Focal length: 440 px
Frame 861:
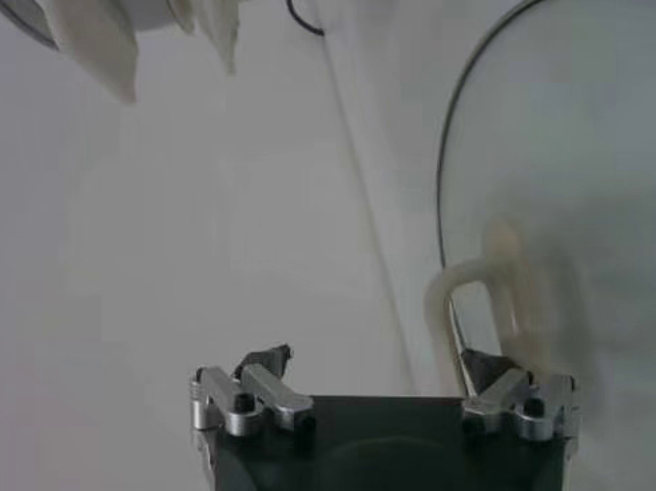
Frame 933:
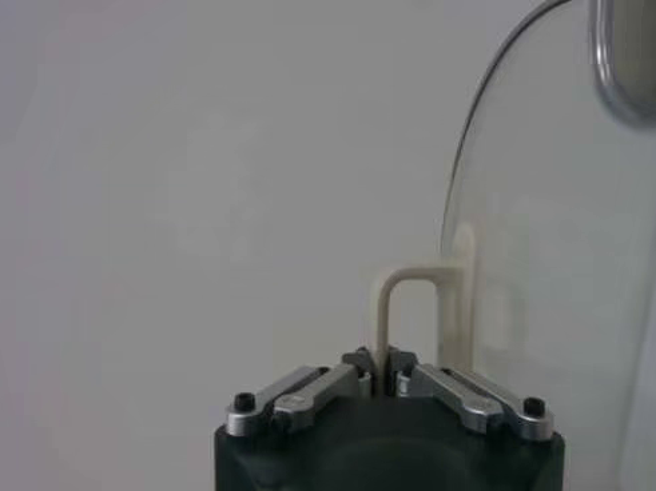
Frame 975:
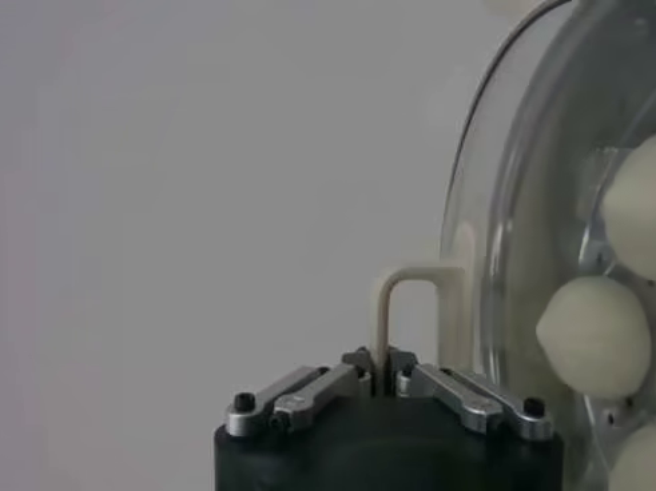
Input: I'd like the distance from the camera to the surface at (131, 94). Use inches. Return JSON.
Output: {"answer_in": 20.7}
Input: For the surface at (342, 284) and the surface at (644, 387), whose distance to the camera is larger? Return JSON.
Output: {"answer": "surface at (342, 284)"}
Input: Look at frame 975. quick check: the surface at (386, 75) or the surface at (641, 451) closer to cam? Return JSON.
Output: {"answer": "surface at (641, 451)"}
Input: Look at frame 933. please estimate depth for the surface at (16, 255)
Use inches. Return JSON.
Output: {"answer_in": 25.1}
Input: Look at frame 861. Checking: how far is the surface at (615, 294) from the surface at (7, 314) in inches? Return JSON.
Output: {"answer_in": 23.2}
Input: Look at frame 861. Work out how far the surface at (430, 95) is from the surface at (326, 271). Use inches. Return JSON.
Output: {"answer_in": 11.0}
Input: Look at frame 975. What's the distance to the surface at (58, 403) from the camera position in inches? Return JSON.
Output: {"answer_in": 20.5}
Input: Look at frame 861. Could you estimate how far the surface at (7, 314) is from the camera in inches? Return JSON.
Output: {"answer_in": 20.2}
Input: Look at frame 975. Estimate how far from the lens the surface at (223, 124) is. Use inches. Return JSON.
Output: {"answer_in": 20.6}
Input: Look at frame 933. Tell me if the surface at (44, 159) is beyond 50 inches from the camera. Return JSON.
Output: {"answer": false}
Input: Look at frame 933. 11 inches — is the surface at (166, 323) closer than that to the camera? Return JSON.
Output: {"answer": false}
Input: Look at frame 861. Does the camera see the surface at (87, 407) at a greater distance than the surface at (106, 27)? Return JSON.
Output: {"answer": true}
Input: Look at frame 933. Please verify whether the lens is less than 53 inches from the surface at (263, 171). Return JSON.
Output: {"answer": true}
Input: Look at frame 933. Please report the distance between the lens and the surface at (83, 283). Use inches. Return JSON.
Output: {"answer_in": 25.0}
